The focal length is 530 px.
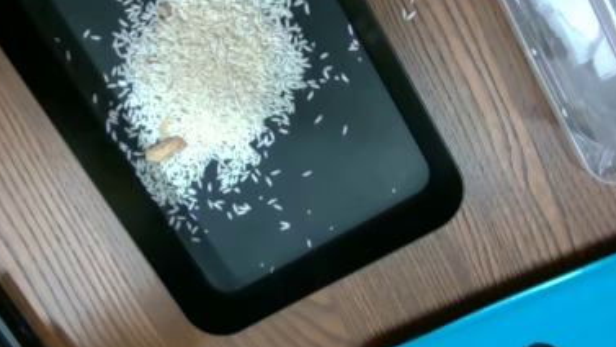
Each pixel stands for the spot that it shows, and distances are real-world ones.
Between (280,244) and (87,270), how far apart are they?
13.7cm

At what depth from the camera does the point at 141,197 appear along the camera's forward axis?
345 millimetres

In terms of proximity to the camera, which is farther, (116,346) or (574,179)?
(116,346)

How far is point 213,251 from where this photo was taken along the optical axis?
0.356m

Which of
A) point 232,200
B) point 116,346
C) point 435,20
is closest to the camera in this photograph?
point 435,20

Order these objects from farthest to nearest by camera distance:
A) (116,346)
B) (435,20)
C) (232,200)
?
(116,346) > (232,200) > (435,20)

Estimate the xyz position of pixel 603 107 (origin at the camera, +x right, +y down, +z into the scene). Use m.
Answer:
(0.176, -0.040, 0.331)

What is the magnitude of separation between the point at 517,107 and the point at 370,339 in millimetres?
182

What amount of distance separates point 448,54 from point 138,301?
0.264 meters

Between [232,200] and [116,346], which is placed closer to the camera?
[232,200]

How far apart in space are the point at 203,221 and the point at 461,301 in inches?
7.22

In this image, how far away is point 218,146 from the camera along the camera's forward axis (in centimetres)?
33.8

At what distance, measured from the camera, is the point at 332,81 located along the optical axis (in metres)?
0.331

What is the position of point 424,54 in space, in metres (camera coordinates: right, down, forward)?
(0.070, -0.072, 0.330)

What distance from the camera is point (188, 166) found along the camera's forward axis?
0.341 m

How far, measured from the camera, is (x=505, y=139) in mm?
344

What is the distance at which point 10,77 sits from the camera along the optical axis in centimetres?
32.7

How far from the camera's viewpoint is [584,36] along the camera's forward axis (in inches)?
12.19

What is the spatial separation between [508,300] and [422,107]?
5.51 inches

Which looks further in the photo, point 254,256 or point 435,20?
point 254,256

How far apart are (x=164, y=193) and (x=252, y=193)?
0.192 feet

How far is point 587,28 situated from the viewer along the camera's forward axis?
306 mm

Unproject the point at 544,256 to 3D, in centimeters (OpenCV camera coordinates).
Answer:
(15.5, 5.5, 36.3)
